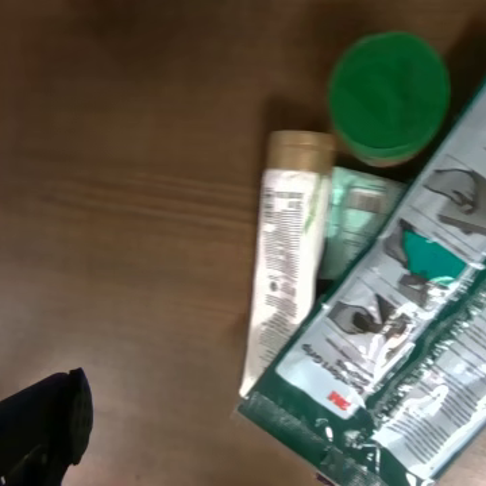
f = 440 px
gripper line-up move for the green-lidded jar:
Right 0.051 m; up 0.053 m
the green-lidded jar forward separation from fingertips along the approach axis:
0.186 m
